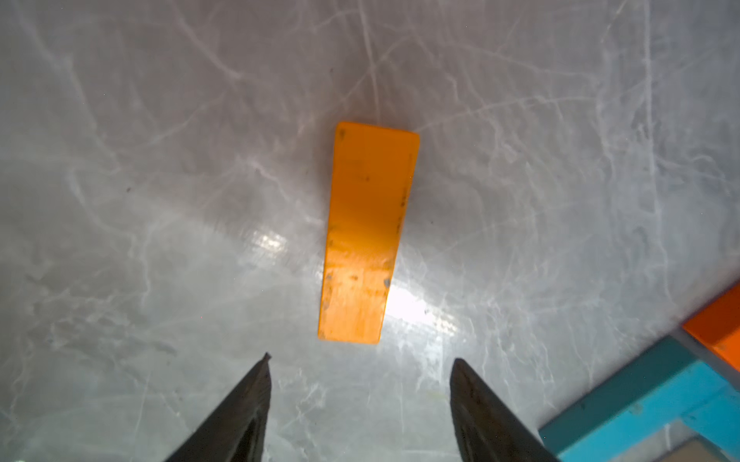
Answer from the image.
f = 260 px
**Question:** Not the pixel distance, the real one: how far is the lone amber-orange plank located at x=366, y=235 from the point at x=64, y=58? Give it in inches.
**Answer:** It's about 4.7 in.

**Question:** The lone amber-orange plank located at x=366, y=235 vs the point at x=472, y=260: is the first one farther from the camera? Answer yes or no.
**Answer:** No.

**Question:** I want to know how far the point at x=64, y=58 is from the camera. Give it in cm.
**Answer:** 8.5 cm or so.

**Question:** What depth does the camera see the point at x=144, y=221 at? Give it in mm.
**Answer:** Close to 108 mm.

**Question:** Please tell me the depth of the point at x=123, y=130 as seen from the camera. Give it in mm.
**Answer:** Its depth is about 94 mm.

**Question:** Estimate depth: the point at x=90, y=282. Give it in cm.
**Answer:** Roughly 11.8 cm from the viewpoint.

